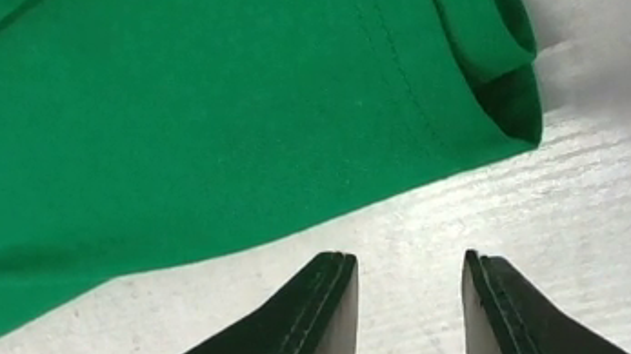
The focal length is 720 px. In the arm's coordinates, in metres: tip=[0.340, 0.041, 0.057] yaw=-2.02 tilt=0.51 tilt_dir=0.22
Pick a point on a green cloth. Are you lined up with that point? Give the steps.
Green cloth: at (179, 4)
Spot straight below the gripper: (461, 159)
Offset right in the picture ≈ -0.085 m
Offset up in the picture ≈ 0.034 m
Picture right, in the arm's axes = (cos(yaw), sin(yaw)) = (cos(-2.02), sin(-2.02)) = (-0.434, -0.901)
Picture up, in the arm's axes = (-sin(yaw), cos(yaw)) = (0.901, -0.434)
Move = offset right × picture right + offset up × picture up = -0.085 × (-0.434, -0.901) + 0.034 × (0.901, -0.434) = (0.068, 0.062) m
Target = tip + move = (0.340, 0.041) + (0.068, 0.062) = (0.408, 0.103) m
Distance to move = √(0.068² + 0.062²) = 0.092 m
Lined up (within 0.02 m)? 0.092 ≥ 0.02, so no
